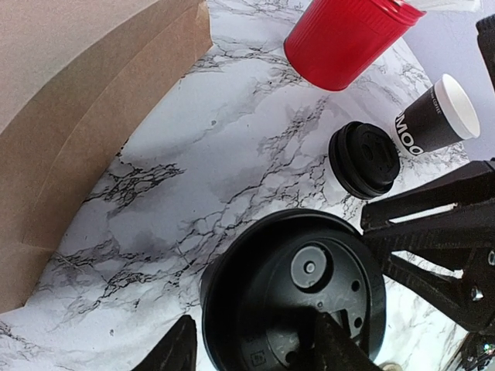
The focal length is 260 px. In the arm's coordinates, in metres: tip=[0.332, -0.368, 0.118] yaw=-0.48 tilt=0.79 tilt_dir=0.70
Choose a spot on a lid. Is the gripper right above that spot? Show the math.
Lid: pixel (363, 156)
Going straight down, the gripper lands at: (254, 326)
Error right in the image ≈ 0.147 m
Error up in the image ≈ 0.125 m
Image right, in the arm's axes = (cos(yaw), sin(yaw)) = (cos(-0.48), sin(-0.48)) = (0.887, -0.462)
Image up, in the arm's axes = (-sin(yaw), cos(yaw)) = (0.462, 0.887)
Move = error right × image right + error up × image up = 0.147 × (0.887, -0.462) + 0.125 × (0.462, 0.887) = (0.188, 0.043) m
Target = tip + move = (0.332, -0.368) + (0.188, 0.043) = (0.520, -0.325) m
Distance to move = √(0.188² + 0.043²) = 0.193 m
Lined up (within 0.02 m)? 0.193 ≥ 0.02, so no
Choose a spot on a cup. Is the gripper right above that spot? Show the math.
Cup: pixel (441, 120)
Going straight down, the gripper lands at: (254, 326)
Error right in the image ≈ 0.247 m
Error up in the image ≈ 0.169 m
Image right, in the arm's axes = (cos(yaw), sin(yaw)) = (cos(-0.48), sin(-0.48)) = (0.887, -0.462)
Image up, in the arm's axes = (-sin(yaw), cos(yaw)) = (0.462, 0.887)
Move = error right × image right + error up × image up = 0.247 × (0.887, -0.462) + 0.169 × (0.462, 0.887) = (0.297, 0.036) m
Target = tip + move = (0.332, -0.368) + (0.297, 0.036) = (0.629, -0.332) m
Distance to move = √(0.297² + 0.036²) = 0.299 m
Lined up (within 0.02 m)? 0.299 ≥ 0.02, so no
